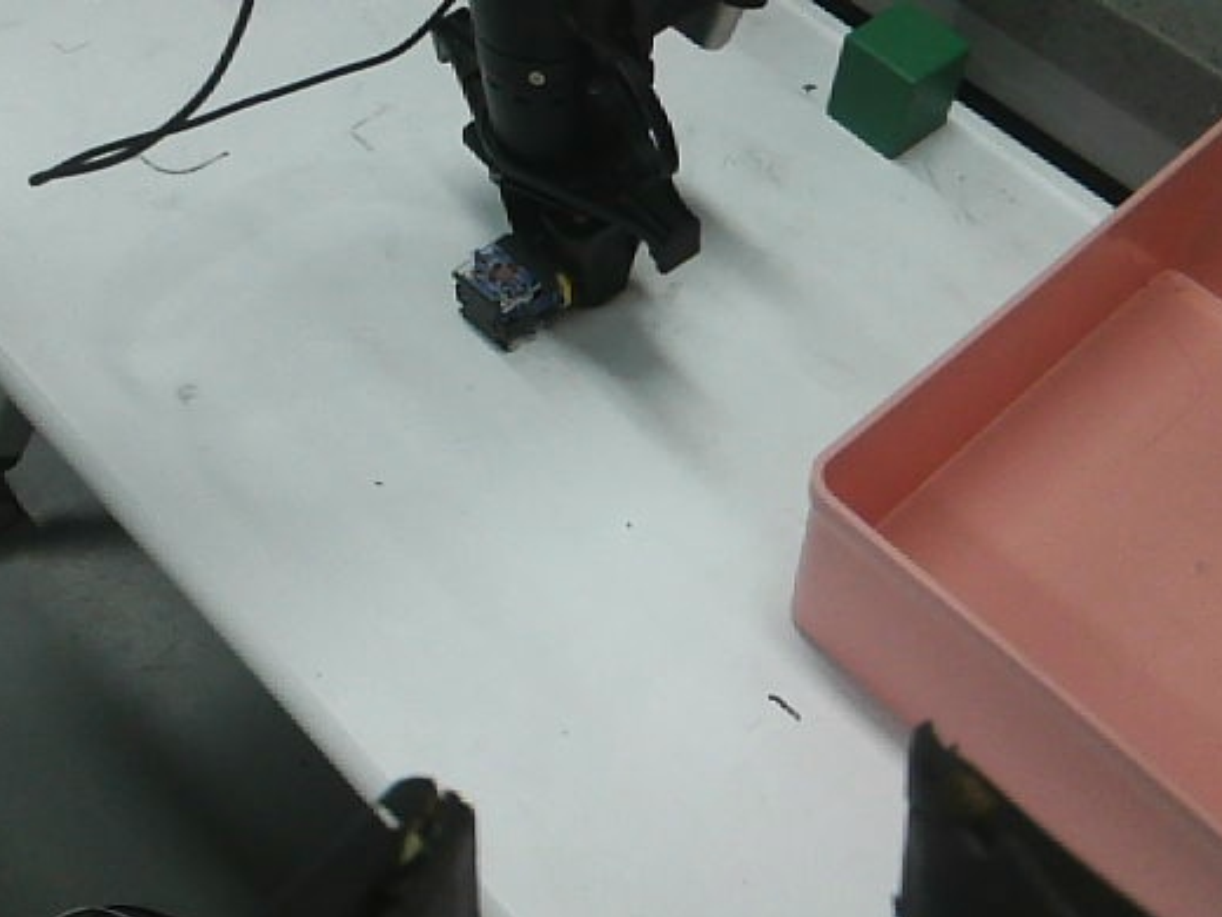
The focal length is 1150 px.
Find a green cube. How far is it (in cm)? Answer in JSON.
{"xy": [898, 71], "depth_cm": 58.1}
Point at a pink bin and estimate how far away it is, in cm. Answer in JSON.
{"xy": [1115, 546], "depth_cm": 50.2}
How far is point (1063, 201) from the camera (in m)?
0.62
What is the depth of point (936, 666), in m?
0.40
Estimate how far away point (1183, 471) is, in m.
0.53
